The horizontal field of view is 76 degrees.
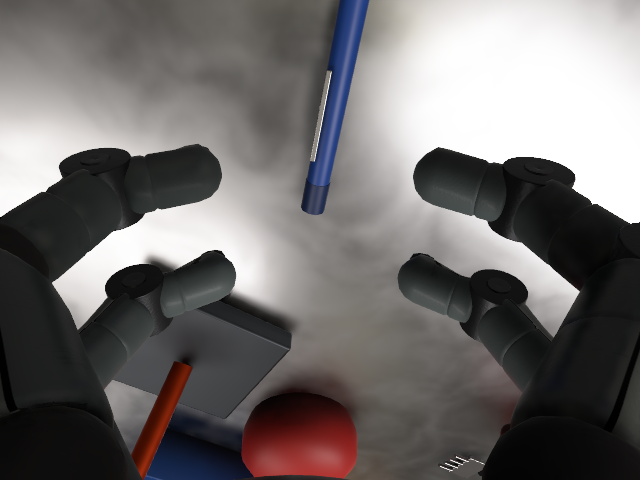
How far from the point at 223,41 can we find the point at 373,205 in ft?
0.423

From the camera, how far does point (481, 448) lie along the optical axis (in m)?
0.435

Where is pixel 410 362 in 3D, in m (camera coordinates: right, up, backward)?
(0.079, -0.107, -0.356)

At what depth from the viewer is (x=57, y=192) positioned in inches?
3.40

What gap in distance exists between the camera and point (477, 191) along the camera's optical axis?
0.101m

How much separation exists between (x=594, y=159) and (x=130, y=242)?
304mm

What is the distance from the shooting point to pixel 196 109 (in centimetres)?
23.2

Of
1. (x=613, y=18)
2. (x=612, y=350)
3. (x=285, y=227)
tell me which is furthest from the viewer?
(x=285, y=227)

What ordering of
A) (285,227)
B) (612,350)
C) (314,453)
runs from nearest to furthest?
(612,350)
(285,227)
(314,453)

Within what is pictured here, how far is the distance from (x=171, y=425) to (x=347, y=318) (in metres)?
0.234

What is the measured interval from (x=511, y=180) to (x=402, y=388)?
32.1 cm

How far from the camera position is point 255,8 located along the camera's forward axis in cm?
20.3

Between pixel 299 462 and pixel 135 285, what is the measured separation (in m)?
0.298

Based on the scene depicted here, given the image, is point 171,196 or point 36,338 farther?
point 171,196

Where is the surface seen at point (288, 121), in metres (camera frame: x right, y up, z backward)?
(-0.018, 0.068, -0.235)

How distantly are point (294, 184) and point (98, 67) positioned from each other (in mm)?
124

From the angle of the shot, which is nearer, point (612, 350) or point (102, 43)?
point (612, 350)

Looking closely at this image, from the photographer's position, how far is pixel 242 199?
265 mm

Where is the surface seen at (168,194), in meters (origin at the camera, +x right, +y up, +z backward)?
(-0.039, 0.012, -0.104)

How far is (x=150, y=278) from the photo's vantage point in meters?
0.120

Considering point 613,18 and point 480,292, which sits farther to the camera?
point 613,18

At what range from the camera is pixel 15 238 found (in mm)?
75

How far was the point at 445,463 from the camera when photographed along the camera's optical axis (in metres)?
0.435
